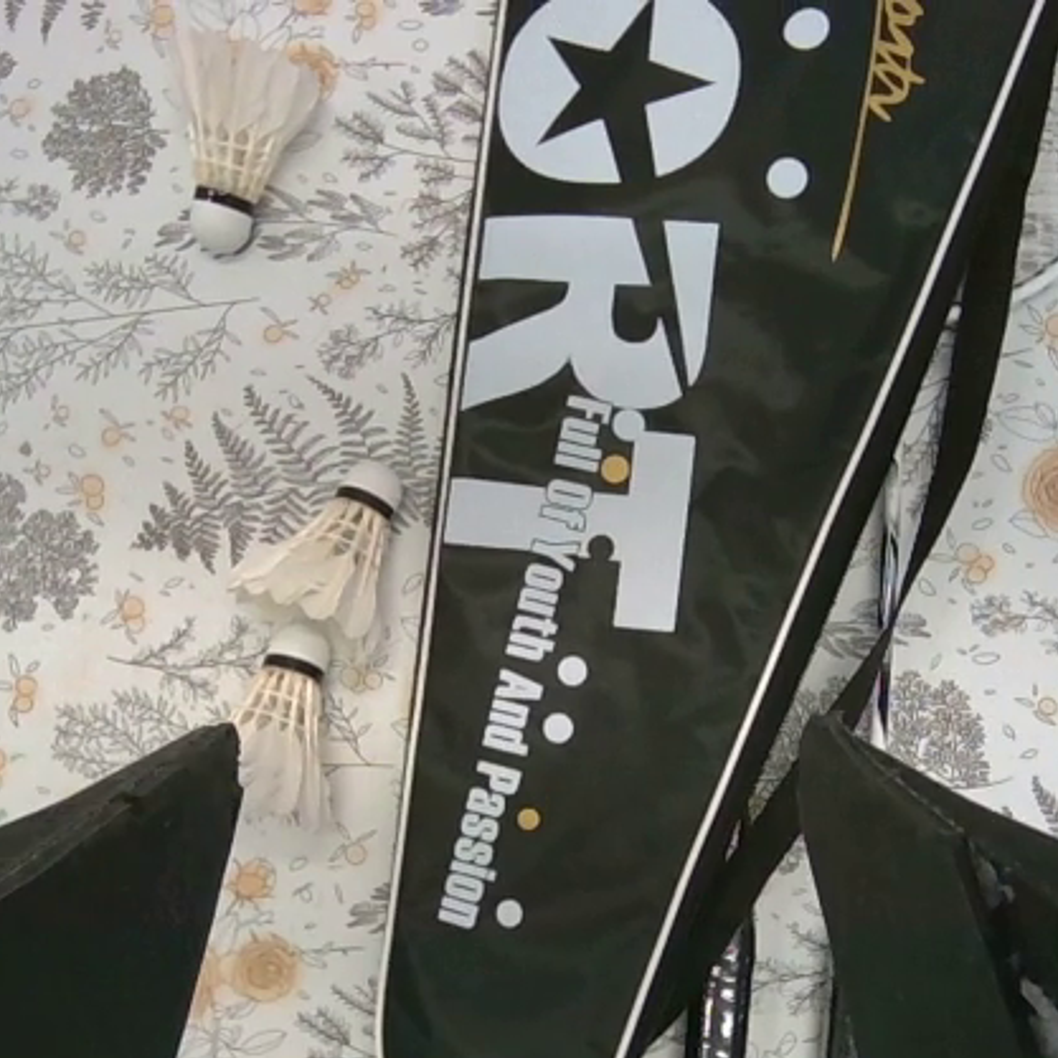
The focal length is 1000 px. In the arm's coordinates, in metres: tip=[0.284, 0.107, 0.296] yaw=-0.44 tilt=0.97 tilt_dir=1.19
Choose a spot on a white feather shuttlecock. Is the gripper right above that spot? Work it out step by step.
White feather shuttlecock: at (318, 572)
Spot straight below the gripper: (579, 725)
Offset right in the picture ≈ -0.101 m
Offset up in the picture ≈ 0.060 m
Picture right, in the arm's axes = (cos(yaw), sin(yaw)) = (cos(-0.44), sin(-0.44)) = (0.905, -0.426)
Picture up, in the arm's axes = (-sin(yaw), cos(yaw)) = (0.426, 0.905)
Move = offset right × picture right + offset up × picture up = -0.101 × (0.905, -0.426) + 0.060 × (0.426, 0.905) = (-0.066, 0.097) m
New position = tip + move = (0.284, 0.107) + (-0.066, 0.097) = (0.218, 0.204) m
Length of the move = √((-0.066)² + 0.097²) = 0.117 m
Lined up (within 0.02 m)? 0.117 ≥ 0.02, so no
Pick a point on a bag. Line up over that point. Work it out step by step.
Bag: at (709, 298)
Spot straight below the gripper: (579, 725)
Offset right in the picture ≈ 0.055 m
Offset up in the picture ≈ 0.176 m
Picture right, in the arm's axes = (cos(yaw), sin(yaw)) = (cos(-0.44), sin(-0.44)) = (0.905, -0.426)
Picture up, in the arm's axes = (-sin(yaw), cos(yaw)) = (0.426, 0.905)
Move = offset right × picture right + offset up × picture up = 0.055 × (0.905, -0.426) + 0.176 × (0.426, 0.905) = (0.125, 0.136) m
New position = tip + move = (0.284, 0.107) + (0.125, 0.136) = (0.409, 0.243) m
Length of the move = √(0.125² + 0.136²) = 0.185 m
Lined up to begin with (within 0.02 m)? 0.185 ≥ 0.02, so no
